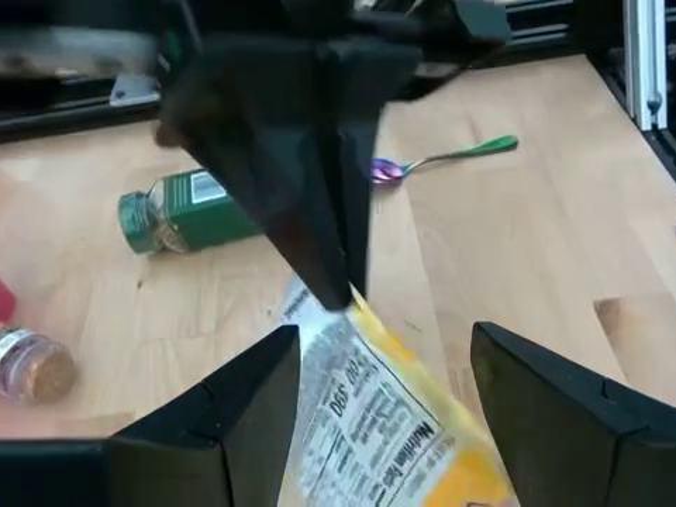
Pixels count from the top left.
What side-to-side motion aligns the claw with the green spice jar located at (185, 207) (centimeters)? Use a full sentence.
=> The lateral offset of the green spice jar located at (185, 207) from the gripper fingertips is 11.3 centimeters left.
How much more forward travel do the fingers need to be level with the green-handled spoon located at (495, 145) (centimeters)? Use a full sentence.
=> Counting only the direction the gripper points, the green-handled spoon located at (495, 145) is ahead of the jaw tips by 26.9 centimeters.
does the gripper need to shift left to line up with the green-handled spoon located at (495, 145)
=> no
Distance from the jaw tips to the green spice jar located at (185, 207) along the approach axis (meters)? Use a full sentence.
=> Along where the gripper points, the separation between its tips and the green spice jar located at (185, 207) is 0.197 meters.
